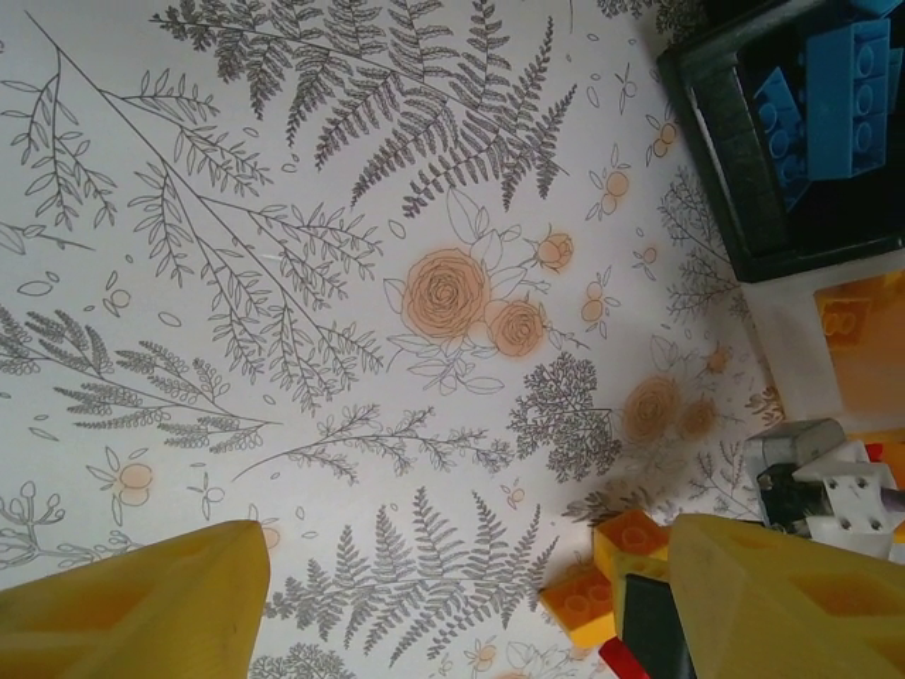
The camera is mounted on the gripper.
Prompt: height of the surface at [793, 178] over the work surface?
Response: 26 mm

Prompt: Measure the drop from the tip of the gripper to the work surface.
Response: 142 mm

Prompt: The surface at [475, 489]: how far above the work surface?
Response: 0 mm

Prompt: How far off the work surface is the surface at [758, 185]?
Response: 41 mm

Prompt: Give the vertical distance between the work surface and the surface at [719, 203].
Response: 28 mm

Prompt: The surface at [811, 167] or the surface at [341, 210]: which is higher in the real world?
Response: the surface at [811, 167]

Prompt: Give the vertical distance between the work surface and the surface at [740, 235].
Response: 33 mm

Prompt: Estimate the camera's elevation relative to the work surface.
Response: 214 mm

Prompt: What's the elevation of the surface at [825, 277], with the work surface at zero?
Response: 55 mm

